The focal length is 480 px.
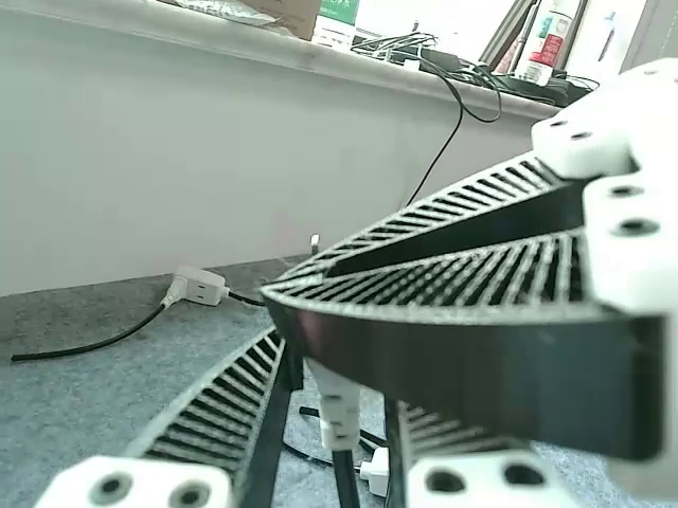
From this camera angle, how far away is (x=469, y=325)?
0.071 meters

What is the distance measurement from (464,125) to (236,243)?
38.3cm

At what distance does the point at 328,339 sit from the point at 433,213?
0.142ft

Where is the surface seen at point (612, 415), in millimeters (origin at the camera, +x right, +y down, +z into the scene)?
(36, 21, 63)

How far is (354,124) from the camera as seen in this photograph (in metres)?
0.585

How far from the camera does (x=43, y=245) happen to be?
42.7cm

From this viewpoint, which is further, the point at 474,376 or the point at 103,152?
the point at 103,152

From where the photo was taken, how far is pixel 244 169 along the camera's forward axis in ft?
1.696

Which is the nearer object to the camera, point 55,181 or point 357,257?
point 357,257

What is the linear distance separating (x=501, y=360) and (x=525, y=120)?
80.9cm

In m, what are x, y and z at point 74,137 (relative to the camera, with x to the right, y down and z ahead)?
(-0.218, -0.096, 0.397)

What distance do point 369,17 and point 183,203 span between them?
1.354ft

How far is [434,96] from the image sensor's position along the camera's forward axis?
0.634 m

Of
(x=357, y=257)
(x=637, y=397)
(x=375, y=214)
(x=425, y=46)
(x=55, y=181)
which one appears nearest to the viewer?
(x=637, y=397)

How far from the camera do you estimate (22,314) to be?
0.423 meters

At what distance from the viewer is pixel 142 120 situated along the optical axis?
1.396ft

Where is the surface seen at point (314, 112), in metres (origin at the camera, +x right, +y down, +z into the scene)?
(-0.028, -0.159, 0.540)

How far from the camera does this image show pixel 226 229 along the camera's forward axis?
0.537 m

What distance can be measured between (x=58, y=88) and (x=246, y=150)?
0.181 m

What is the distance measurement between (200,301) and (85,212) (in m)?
0.136

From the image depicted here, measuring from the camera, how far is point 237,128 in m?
0.489

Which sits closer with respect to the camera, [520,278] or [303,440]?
[520,278]

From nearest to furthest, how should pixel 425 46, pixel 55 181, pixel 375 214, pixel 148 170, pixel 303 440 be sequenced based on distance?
pixel 303 440, pixel 55 181, pixel 148 170, pixel 425 46, pixel 375 214
